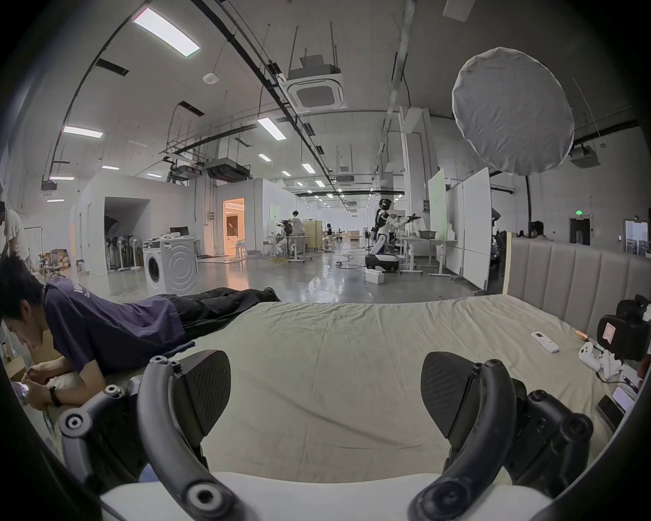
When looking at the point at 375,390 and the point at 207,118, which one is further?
the point at 207,118

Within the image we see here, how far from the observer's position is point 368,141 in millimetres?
6562

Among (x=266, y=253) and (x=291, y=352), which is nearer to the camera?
(x=291, y=352)

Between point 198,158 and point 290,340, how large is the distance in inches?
318.30

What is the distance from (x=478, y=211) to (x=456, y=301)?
2362 millimetres

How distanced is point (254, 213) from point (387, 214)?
513.2 centimetres

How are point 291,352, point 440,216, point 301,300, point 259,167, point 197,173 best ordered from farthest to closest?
point 259,167 > point 197,173 > point 440,216 > point 301,300 > point 291,352

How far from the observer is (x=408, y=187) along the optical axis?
5456mm

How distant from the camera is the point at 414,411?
0.308 meters

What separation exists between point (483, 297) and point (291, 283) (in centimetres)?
303.9

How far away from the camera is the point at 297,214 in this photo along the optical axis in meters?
7.168

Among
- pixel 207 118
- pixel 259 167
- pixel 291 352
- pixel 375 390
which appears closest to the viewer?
pixel 375 390

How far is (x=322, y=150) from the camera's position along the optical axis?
7316 mm

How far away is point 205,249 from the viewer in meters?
6.587

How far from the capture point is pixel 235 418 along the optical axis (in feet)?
0.965

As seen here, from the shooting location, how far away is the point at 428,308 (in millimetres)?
861

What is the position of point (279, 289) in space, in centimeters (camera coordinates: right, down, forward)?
(-75.4, 48.0, 315.4)

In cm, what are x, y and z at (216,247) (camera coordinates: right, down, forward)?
(-431.5, -52.9, 710.6)

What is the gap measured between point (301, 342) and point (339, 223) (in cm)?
702.9

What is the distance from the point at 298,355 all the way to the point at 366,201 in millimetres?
7361

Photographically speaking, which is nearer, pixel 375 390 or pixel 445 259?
pixel 375 390

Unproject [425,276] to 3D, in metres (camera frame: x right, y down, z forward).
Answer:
(1.914, 0.316, 3.463)

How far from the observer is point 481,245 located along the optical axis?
7.654ft
